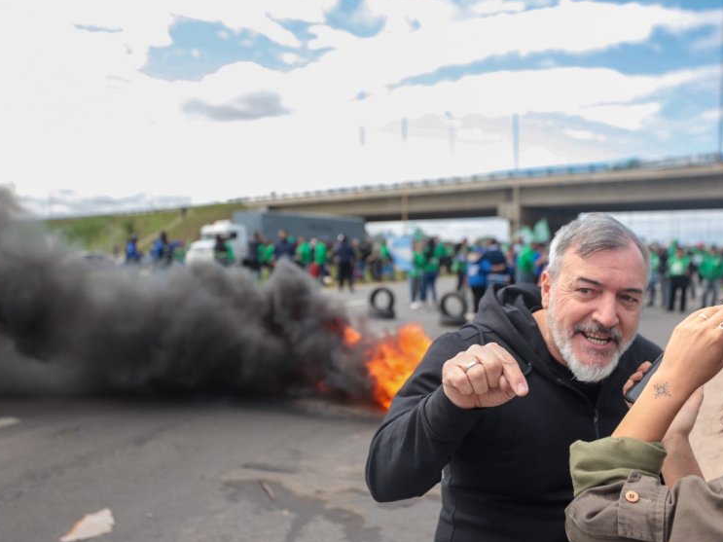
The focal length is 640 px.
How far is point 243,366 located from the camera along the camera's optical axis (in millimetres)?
7353

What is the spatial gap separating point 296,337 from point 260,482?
292 centimetres

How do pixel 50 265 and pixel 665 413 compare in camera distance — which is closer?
pixel 665 413

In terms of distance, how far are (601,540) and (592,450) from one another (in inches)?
6.6

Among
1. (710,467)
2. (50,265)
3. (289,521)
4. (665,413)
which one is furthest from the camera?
(50,265)

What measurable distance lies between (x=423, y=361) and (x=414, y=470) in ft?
1.30

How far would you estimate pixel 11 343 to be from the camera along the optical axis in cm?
780

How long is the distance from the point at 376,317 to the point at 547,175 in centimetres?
3502

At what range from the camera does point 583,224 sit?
1.98m

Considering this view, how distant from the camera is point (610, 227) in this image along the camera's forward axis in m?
1.93

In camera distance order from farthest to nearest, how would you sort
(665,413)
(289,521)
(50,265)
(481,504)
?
1. (50,265)
2. (289,521)
3. (481,504)
4. (665,413)

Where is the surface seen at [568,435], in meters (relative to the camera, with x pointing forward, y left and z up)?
(1.80, -0.59, -0.47)

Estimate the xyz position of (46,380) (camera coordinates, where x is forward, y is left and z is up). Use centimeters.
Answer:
(776, 378, -132)

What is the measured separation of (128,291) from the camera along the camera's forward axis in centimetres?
754

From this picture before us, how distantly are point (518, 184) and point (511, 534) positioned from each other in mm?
46370

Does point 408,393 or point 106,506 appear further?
point 106,506

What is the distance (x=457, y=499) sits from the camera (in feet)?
6.17

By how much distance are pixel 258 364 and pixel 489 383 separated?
6192 mm

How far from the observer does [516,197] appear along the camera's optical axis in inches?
1830

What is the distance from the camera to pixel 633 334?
195 centimetres

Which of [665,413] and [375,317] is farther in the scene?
[375,317]

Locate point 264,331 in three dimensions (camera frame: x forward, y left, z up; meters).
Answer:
(7.60, 1.15, -0.72)

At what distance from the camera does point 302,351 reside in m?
7.36
